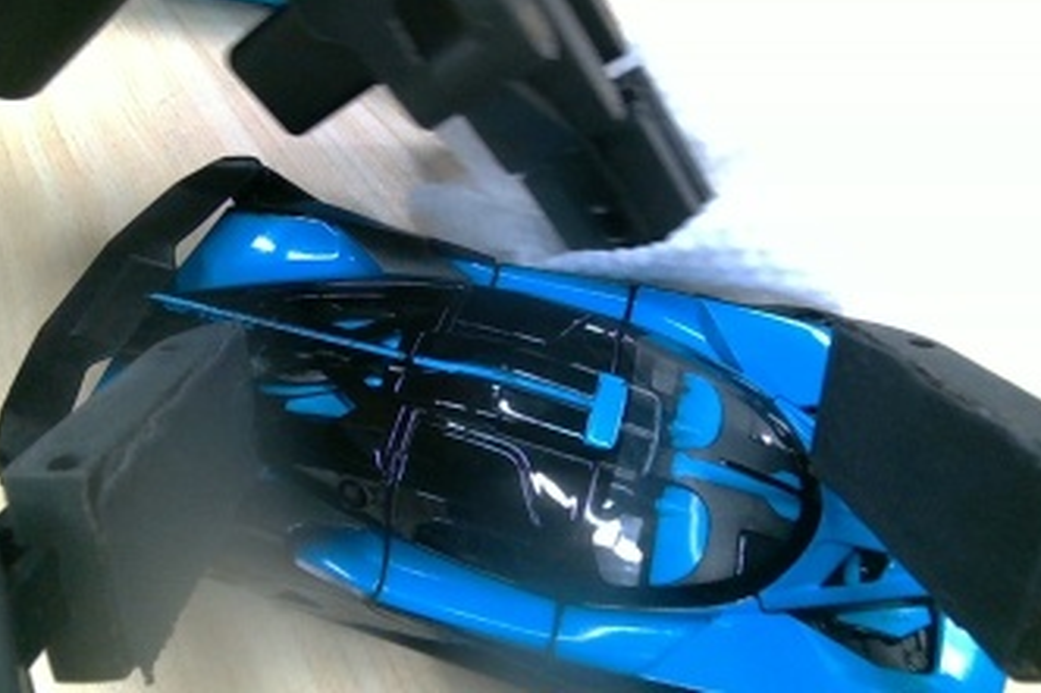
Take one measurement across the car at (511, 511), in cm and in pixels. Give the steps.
True size ≈ 6.1 cm
Opposite edges: (476, 643), (576, 277)
Size in the image = sqrt((576 - 476)^2 + (643 - 277)^2) = 379 px
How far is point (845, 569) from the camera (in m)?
0.09
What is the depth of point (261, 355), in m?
0.11
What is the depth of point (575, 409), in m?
0.09
